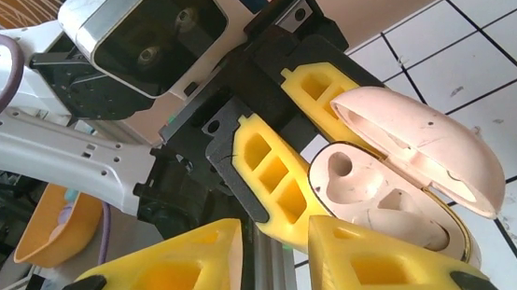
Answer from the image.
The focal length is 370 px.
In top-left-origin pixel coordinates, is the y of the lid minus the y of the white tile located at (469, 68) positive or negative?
positive
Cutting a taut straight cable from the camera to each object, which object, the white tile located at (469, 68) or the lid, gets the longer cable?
the white tile
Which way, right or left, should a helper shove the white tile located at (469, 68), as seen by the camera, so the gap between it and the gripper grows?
right
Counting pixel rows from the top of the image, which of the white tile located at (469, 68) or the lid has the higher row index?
the lid
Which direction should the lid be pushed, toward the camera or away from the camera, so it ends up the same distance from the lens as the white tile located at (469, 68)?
away from the camera
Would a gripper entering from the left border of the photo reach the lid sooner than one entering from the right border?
no
